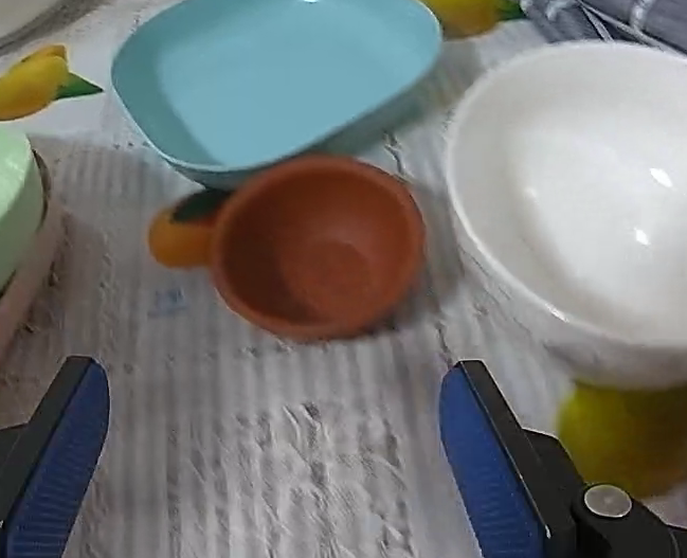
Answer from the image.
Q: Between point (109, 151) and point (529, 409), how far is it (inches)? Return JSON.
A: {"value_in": 8.7}
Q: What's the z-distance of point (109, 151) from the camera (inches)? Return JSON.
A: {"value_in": 11.6}
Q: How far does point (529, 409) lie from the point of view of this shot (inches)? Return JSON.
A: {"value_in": 8.0}
